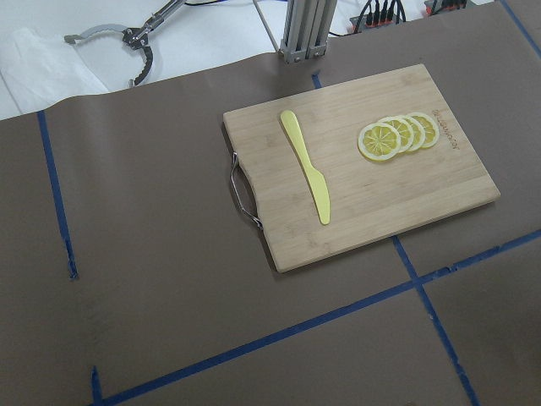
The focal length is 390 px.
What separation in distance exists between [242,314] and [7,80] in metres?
0.596

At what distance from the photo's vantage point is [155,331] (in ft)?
1.518

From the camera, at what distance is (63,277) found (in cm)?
47.8

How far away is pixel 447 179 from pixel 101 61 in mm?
629

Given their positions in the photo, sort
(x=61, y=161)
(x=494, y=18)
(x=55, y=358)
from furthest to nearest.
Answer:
(x=494, y=18), (x=61, y=161), (x=55, y=358)

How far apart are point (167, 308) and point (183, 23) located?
567 mm

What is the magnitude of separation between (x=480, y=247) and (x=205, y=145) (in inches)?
15.88

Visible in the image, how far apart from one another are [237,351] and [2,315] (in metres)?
0.278

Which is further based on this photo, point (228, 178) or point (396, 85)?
point (396, 85)

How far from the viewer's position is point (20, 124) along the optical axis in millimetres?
549

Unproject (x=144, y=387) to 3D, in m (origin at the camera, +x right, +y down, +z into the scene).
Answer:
(-0.142, 0.204, 0.440)

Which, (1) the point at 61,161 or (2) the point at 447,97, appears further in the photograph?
(2) the point at 447,97

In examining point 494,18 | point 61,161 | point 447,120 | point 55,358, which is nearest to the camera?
point 55,358

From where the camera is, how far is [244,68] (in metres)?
0.613

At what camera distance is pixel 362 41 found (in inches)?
25.68

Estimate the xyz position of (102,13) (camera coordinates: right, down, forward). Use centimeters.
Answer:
(-32.7, -37.2, 76.2)

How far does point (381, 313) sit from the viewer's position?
0.490 m

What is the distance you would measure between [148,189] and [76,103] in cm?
17.6

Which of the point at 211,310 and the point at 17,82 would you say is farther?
the point at 17,82

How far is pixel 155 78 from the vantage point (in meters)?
0.720

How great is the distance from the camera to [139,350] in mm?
454

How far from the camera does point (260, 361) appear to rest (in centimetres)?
45.9

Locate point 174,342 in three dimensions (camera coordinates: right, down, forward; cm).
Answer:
(-11.3, 16.0, 46.0)
